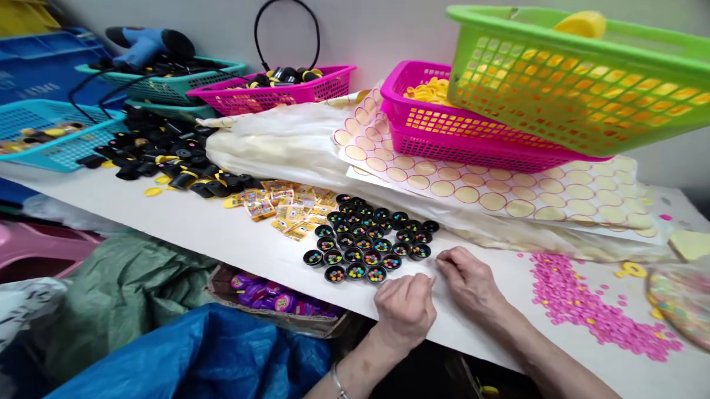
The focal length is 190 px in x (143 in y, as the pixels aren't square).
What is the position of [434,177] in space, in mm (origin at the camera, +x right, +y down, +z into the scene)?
(145, -53, 330)

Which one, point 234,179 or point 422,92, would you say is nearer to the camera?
point 422,92

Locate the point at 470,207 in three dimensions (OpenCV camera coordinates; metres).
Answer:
(0.195, 0.018, 0.302)

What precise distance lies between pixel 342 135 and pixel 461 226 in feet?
0.966

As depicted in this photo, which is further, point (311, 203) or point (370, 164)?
point (311, 203)

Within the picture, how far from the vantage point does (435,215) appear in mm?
316

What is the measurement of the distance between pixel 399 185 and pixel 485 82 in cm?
19.7

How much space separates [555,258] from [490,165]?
255 millimetres

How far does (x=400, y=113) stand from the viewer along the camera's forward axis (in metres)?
0.268

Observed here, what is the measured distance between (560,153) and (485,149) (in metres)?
0.100

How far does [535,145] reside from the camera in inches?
9.66

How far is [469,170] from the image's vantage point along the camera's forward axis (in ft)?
1.108

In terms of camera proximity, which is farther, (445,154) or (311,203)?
(311,203)

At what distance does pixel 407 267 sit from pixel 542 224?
25.3 centimetres

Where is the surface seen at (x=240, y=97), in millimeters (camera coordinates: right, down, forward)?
(-239, -285, 422)

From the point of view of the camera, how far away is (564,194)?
0.954ft

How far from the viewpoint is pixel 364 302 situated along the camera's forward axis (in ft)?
0.938

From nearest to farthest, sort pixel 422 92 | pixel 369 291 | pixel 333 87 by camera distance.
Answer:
pixel 369 291, pixel 422 92, pixel 333 87

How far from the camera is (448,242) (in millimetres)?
349

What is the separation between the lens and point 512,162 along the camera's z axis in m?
0.293

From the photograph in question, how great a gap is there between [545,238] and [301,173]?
1.603ft

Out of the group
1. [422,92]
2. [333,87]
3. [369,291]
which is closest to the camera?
[369,291]

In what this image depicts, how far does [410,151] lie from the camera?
1.101ft
